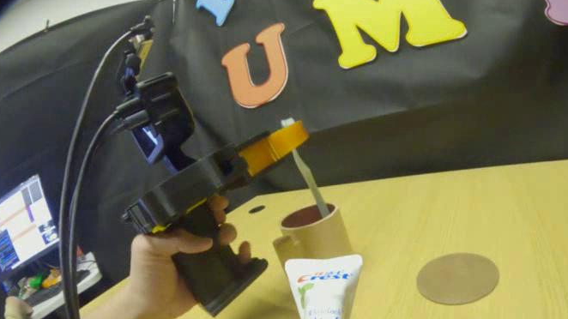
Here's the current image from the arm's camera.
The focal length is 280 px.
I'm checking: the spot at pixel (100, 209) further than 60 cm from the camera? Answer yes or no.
yes
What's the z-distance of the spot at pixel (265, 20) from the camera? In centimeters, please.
91
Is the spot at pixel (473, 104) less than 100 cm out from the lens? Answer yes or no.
yes
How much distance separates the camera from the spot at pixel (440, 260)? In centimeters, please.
26
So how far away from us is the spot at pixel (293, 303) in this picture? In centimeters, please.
30
